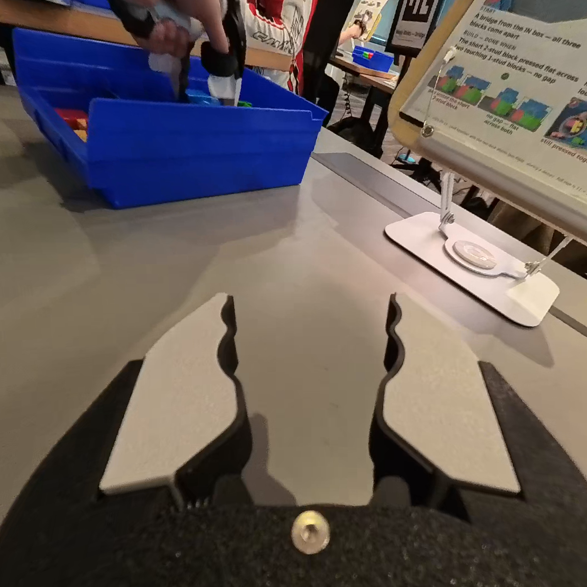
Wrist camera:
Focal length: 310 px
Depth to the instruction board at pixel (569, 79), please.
The depth is 28 centimeters.
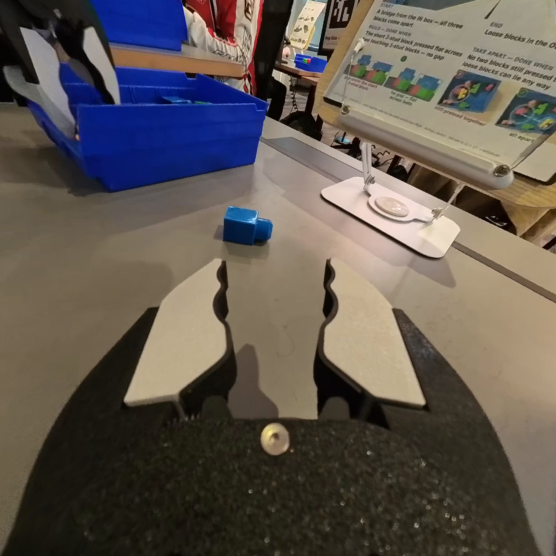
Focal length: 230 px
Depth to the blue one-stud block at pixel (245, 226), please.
The depth is 27 centimeters.
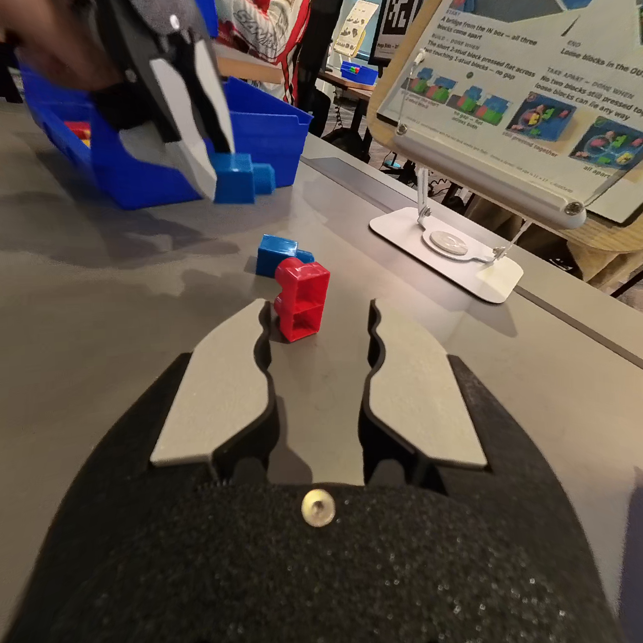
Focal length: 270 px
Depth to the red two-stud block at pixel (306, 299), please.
The depth is 22 centimeters.
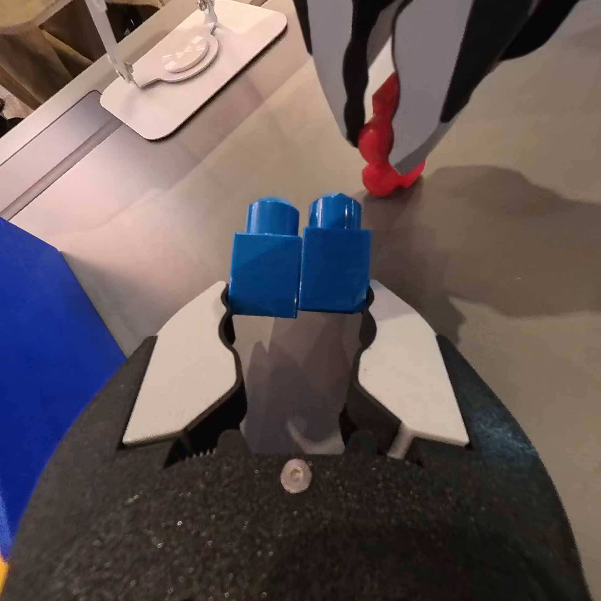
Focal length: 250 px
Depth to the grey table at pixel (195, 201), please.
The depth is 24 centimeters.
